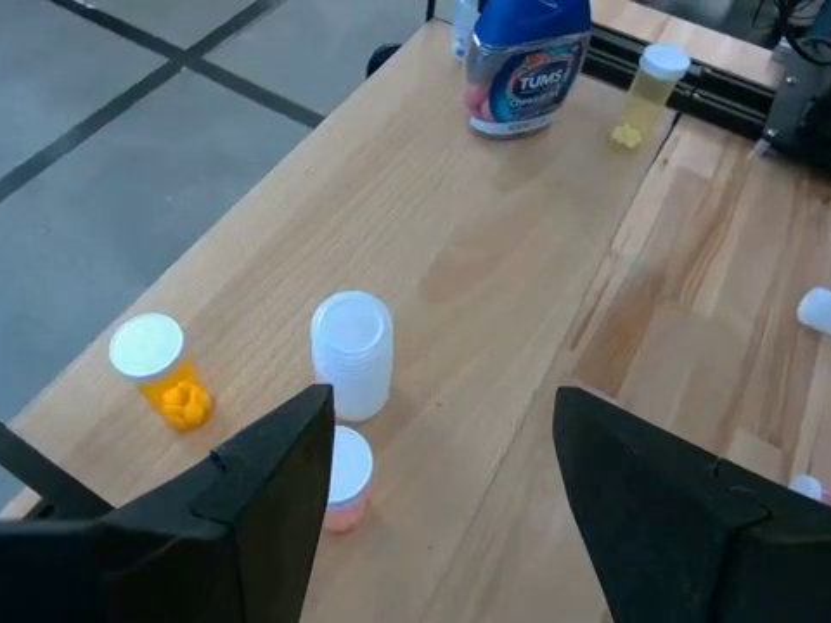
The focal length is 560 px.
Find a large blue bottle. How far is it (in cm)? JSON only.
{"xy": [528, 70], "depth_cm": 31.9}
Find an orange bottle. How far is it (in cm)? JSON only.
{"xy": [161, 367], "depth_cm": 20.0}
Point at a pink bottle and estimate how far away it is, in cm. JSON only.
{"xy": [345, 480], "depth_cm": 18.2}
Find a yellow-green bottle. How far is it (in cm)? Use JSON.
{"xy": [646, 90], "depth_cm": 33.6}
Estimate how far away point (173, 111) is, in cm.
178.8
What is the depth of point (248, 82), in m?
1.886
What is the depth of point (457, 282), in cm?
30.0
